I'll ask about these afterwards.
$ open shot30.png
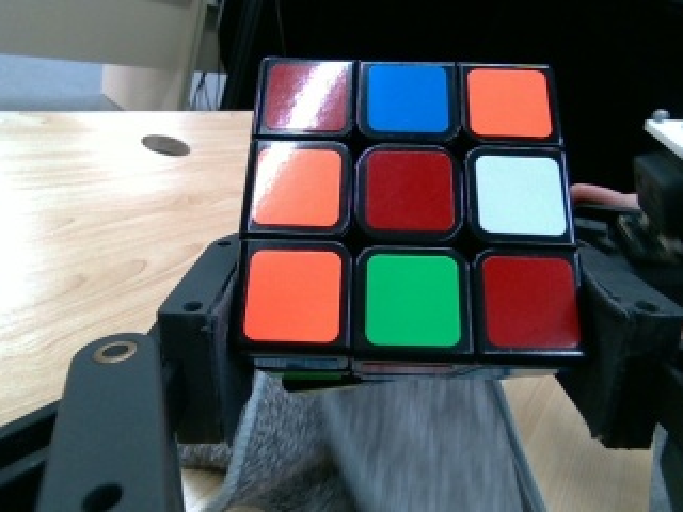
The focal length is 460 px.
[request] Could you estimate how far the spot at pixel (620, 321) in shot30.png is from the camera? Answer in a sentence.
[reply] Measured from the camera, the spot at pixel (620, 321) in shot30.png is 7.4 cm away.
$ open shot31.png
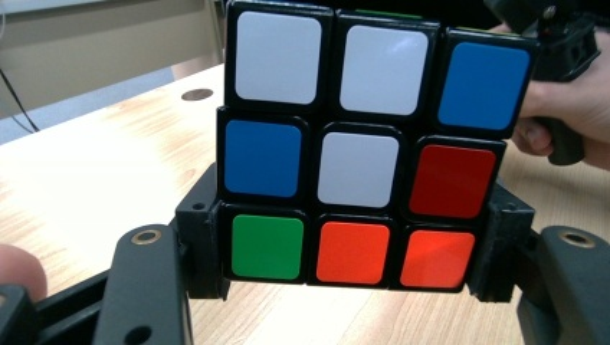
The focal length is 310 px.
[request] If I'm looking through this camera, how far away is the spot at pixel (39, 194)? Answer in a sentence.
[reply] The distance between the lens and the spot at pixel (39, 194) is 29.7 cm.
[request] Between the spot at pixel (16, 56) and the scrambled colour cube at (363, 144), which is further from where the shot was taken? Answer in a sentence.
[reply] Of the pair the scrambled colour cube at (363, 144) and the spot at pixel (16, 56), the one farther out is the spot at pixel (16, 56).
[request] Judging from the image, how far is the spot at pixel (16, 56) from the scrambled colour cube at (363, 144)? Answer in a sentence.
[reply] The vector from the spot at pixel (16, 56) to the scrambled colour cube at (363, 144) has a length of 156.3 cm.
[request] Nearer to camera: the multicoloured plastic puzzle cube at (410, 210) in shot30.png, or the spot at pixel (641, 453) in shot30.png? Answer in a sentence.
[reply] Looking at the multicoloured plastic puzzle cube at (410, 210) in shot30.png and the spot at pixel (641, 453) in shot30.png, what sits nearer the lens is the multicoloured plastic puzzle cube at (410, 210) in shot30.png.
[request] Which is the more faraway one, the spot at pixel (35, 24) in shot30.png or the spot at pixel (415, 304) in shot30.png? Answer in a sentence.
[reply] Between the spot at pixel (35, 24) in shot30.png and the spot at pixel (415, 304) in shot30.png, the object deeper in the scene is the spot at pixel (35, 24) in shot30.png.
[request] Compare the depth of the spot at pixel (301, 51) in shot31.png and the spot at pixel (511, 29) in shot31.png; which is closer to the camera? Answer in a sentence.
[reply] Between the spot at pixel (301, 51) in shot31.png and the spot at pixel (511, 29) in shot31.png, the one more in the foreground is the spot at pixel (301, 51) in shot31.png.
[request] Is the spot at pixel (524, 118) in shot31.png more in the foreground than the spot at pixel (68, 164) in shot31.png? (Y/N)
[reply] Y
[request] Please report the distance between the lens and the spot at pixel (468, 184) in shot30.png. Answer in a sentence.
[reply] The camera is separated from the spot at pixel (468, 184) in shot30.png by 9.2 cm.
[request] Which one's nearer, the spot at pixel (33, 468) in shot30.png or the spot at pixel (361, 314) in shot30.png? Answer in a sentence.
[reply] In the comparison between the spot at pixel (33, 468) in shot30.png and the spot at pixel (361, 314) in shot30.png, the closer to the camera is the spot at pixel (33, 468) in shot30.png.
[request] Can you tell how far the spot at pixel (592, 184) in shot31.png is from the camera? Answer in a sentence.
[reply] The distance from the camera to the spot at pixel (592, 184) in shot31.png is 27.7 cm.
